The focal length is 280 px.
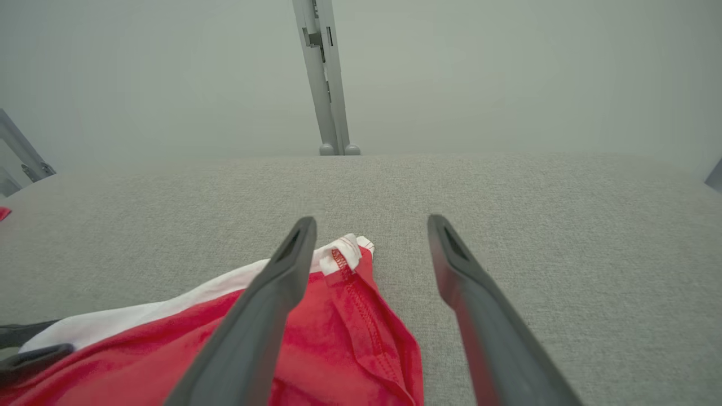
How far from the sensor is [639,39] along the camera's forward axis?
0.49 meters

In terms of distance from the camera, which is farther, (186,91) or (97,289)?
(186,91)

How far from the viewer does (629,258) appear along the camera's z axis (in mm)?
219

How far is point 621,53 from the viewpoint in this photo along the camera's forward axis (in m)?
0.51

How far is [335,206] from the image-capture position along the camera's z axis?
0.30m

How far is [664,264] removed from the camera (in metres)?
0.21

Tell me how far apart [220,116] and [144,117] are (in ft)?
0.76

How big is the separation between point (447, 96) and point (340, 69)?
0.24 m

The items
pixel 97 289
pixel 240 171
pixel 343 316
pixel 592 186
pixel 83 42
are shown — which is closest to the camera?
pixel 343 316

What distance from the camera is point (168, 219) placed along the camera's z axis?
0.31 metres

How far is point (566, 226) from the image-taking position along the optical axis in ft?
0.83

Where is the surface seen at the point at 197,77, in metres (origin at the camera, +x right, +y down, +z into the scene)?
(-0.399, -0.305, 0.665)

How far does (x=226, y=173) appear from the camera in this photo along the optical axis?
39.7cm

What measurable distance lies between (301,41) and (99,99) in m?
0.61

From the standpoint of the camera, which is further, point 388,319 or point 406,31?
point 406,31

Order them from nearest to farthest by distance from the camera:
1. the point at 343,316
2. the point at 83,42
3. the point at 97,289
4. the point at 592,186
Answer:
the point at 343,316 → the point at 97,289 → the point at 592,186 → the point at 83,42

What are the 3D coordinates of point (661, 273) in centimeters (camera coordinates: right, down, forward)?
(22.9, 5.4, 20.5)

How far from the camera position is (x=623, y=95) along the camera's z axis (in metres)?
0.55

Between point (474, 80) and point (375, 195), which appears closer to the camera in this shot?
point (375, 195)

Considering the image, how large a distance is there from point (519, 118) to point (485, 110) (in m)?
0.08

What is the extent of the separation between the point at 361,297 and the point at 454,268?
10.3 centimetres

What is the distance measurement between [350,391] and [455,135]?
0.61 meters

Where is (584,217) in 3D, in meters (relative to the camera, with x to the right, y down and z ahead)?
(0.209, 0.014, 0.260)
